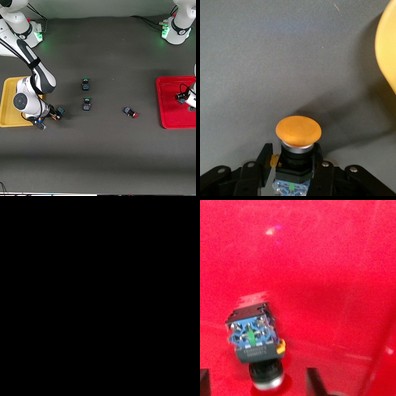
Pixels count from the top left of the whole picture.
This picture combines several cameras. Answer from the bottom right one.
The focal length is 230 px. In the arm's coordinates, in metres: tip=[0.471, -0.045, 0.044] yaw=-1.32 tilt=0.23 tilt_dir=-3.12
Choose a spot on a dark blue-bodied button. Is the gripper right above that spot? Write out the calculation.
Dark blue-bodied button: at (254, 341)
Where the gripper would land: (261, 370)
Error right in the picture ≈ -0.004 m
Error up in the picture ≈ 0.026 m
Picture right, in the arm's axes = (cos(yaw), sin(yaw)) = (cos(-1.32), sin(-1.32)) = (0.248, -0.969)
Picture up, in the arm's axes = (-sin(yaw), cos(yaw)) = (0.969, 0.248)
Move = error right × picture right + error up × picture up = -0.004 × (0.248, -0.969) + 0.026 × (0.969, 0.248) = (0.024, 0.010) m
Goal = tip + move = (0.471, -0.045) + (0.024, 0.010) = (0.495, -0.035) m
Length of the move = √(0.024² + 0.010²) = 0.026 m
Lined up (within 0.02 m)? 0.026 ≥ 0.02, so no
